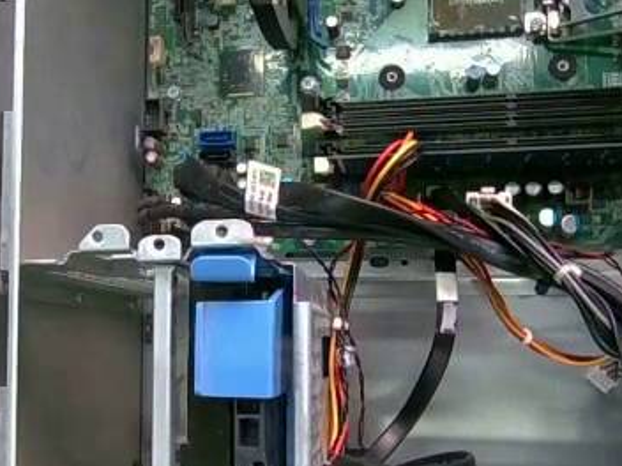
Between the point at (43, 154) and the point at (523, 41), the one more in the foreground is the point at (43, 154).
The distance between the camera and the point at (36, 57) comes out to 24 centimeters.
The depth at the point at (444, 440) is 32 centimeters.
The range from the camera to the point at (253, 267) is 19 centimeters.
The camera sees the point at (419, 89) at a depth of 34 centimeters.
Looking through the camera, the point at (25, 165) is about 23 centimeters away.
